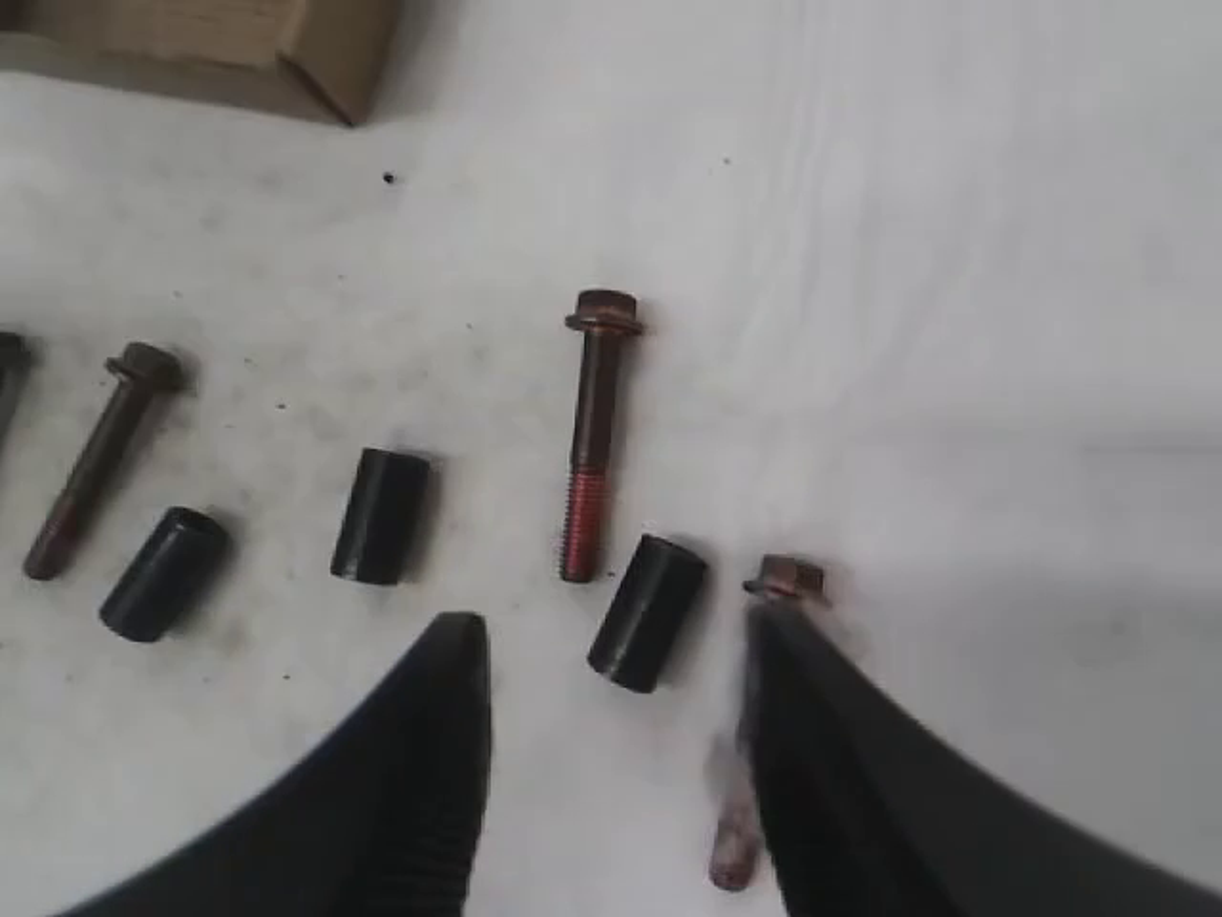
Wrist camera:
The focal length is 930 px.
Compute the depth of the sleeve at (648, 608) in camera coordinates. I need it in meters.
0.22 meters
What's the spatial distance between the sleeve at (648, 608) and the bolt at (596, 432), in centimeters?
5 centimeters
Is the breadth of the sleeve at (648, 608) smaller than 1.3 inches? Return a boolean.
true
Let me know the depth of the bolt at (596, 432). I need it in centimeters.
23 centimeters
